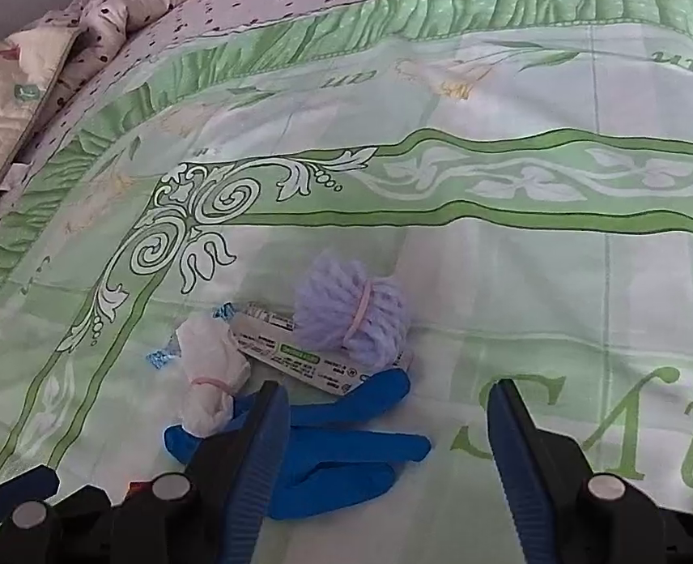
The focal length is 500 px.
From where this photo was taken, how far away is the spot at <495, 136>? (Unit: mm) 369 millimetres
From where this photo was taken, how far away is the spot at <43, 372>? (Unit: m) 0.415 metres
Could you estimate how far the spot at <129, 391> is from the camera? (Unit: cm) 36.2 centimetres
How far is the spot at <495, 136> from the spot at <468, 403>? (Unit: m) 0.220 metres
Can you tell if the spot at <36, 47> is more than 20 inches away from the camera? yes
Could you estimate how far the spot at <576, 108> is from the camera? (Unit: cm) 35.4 centimetres
